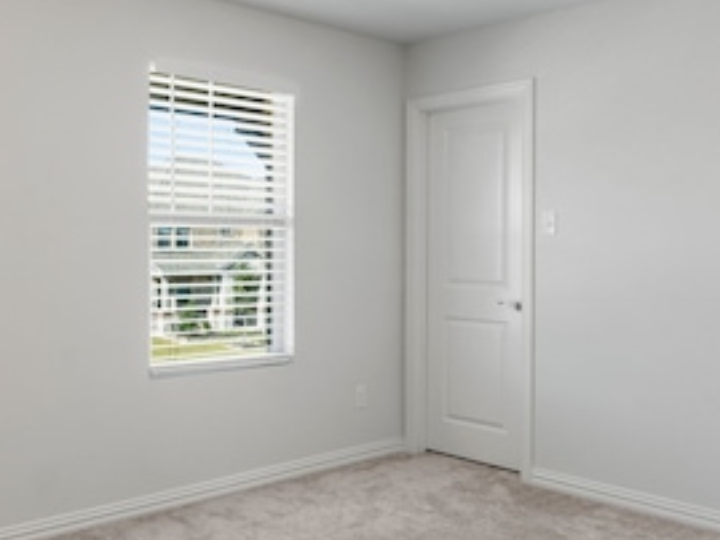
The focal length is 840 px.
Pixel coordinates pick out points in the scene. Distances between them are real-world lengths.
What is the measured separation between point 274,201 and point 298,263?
0.35m

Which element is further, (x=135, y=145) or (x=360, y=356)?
(x=360, y=356)

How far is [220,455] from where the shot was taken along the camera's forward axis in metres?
4.07

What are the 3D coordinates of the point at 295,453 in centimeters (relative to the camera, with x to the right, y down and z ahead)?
(-35, 96, 442)

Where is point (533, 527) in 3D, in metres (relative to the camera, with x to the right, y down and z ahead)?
(0.73, 1.10, 3.71)

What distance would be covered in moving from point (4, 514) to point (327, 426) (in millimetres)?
1807

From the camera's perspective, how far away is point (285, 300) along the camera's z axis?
4416 millimetres

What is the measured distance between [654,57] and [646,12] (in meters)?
0.22

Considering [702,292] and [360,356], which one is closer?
[702,292]

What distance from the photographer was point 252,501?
396 cm

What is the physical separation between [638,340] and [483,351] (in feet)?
3.04

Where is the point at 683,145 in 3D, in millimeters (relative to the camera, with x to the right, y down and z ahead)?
(1422, -556, 3870)

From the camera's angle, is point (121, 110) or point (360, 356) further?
point (360, 356)

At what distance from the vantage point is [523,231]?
4.46 m

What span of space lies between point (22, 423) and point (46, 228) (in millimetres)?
804

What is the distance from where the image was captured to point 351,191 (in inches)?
184

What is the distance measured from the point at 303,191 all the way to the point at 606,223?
1.51 meters

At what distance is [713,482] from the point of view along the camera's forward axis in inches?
150

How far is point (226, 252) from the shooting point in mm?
4152

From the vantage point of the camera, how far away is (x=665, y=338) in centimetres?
394

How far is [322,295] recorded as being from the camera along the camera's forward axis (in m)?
4.55
